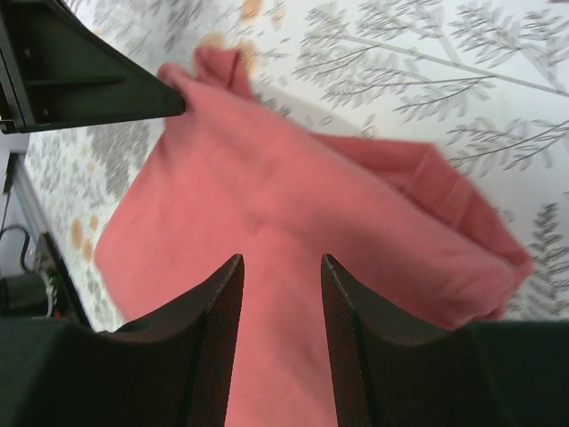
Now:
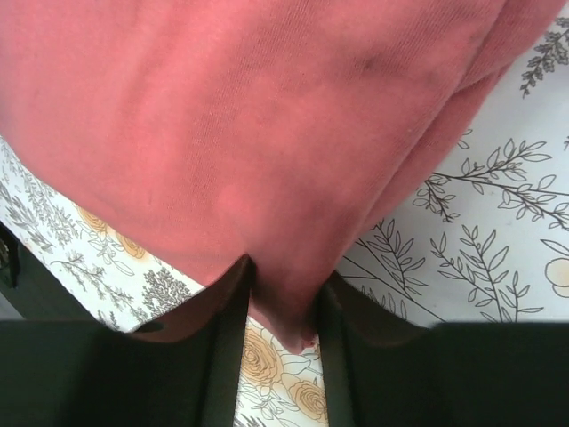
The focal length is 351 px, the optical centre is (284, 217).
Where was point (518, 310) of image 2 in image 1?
out of view
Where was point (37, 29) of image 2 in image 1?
[170, 230]
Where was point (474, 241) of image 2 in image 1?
out of view
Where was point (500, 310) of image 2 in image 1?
out of view
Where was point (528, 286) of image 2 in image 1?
out of view
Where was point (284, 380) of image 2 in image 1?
out of view
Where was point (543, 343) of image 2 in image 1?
on the gripper
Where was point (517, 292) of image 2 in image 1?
out of view
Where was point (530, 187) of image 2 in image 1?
out of view
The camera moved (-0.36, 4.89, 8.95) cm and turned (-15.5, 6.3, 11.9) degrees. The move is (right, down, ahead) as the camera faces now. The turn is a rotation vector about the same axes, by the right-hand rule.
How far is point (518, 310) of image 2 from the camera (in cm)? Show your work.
In image 1: out of view, so can't triangulate
Depth by eye ~ 11.6 cm
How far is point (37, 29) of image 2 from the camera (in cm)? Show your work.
In image 1: (170, 230)
Lens distortion: small
With the camera's turn undone = (170, 230) rotated by (15.5, -6.3, -11.9) degrees = (118, 162)
Disparity in y = 162 - 29 = 133 px
Pixels from centre = 162 - 217 = -55 px
Depth = (focal length * move down - pixels from centre * move ahead) / disparity = (351 * 4.89 - (-55) * 8.95) / 133 = (1716.39 - (-492.25)) / 133 = 2208.64 / 133 = 16.6 cm
